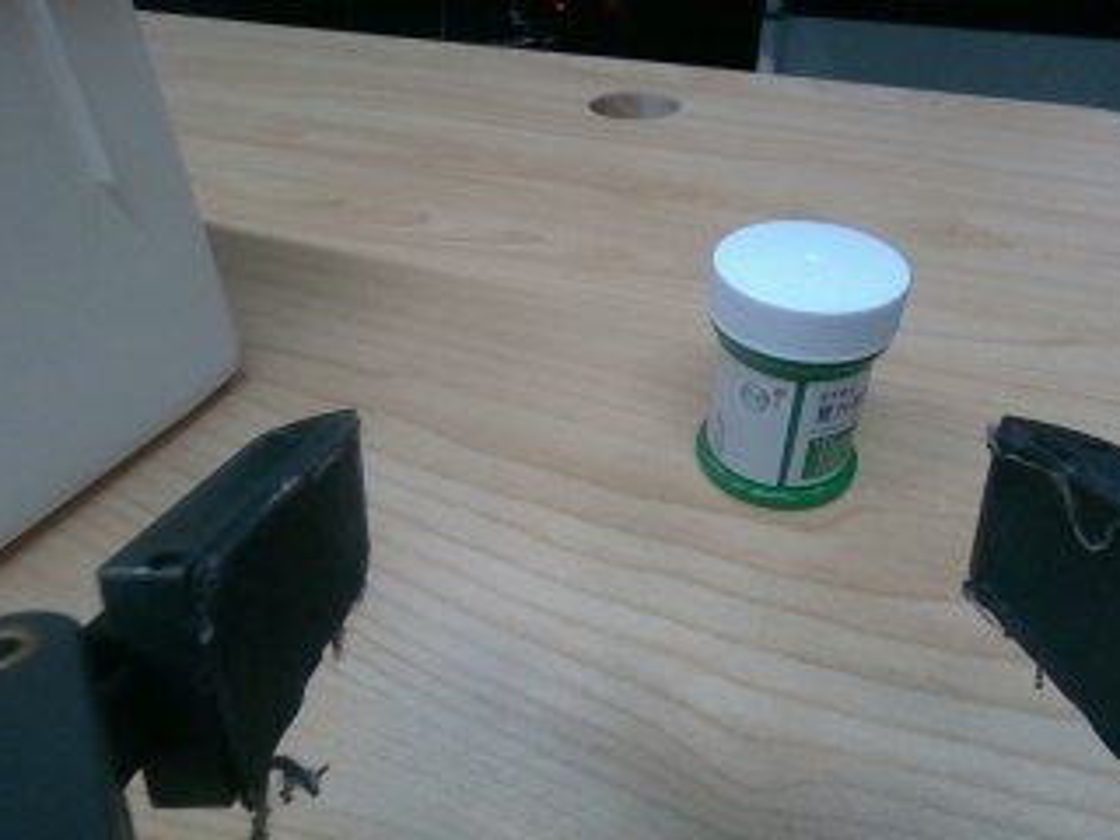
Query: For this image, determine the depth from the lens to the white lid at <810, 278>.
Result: 153 mm.
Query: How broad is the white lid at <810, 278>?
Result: 36 mm.
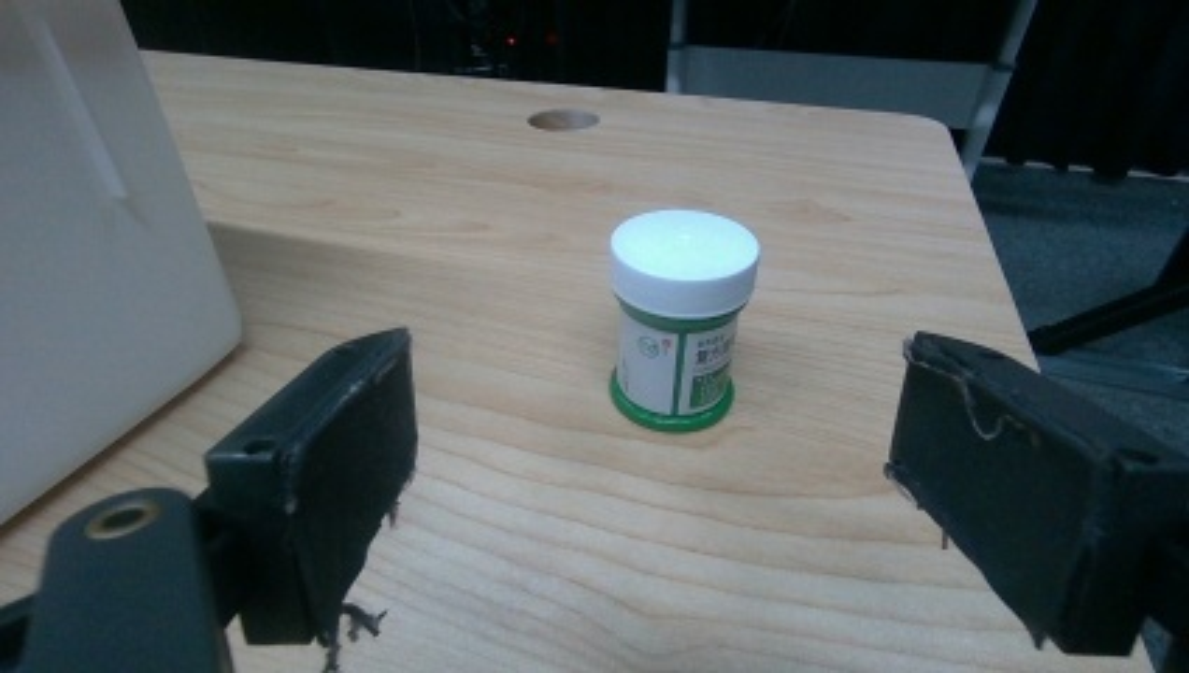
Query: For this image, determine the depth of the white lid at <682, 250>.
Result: 162 mm.
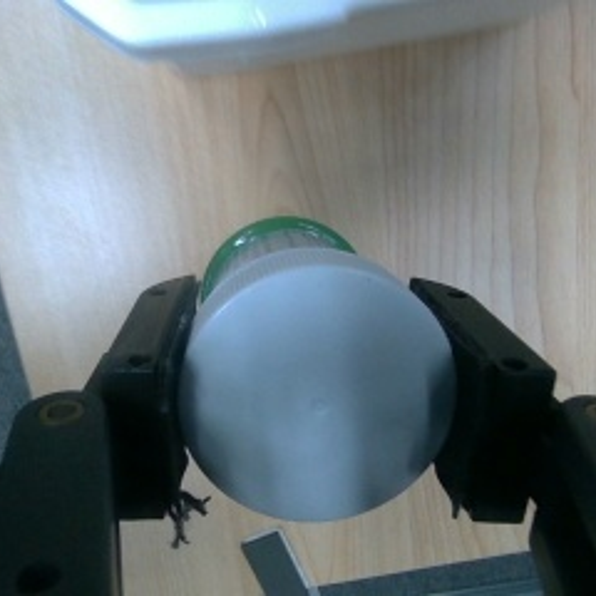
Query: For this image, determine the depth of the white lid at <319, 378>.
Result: 77 mm.
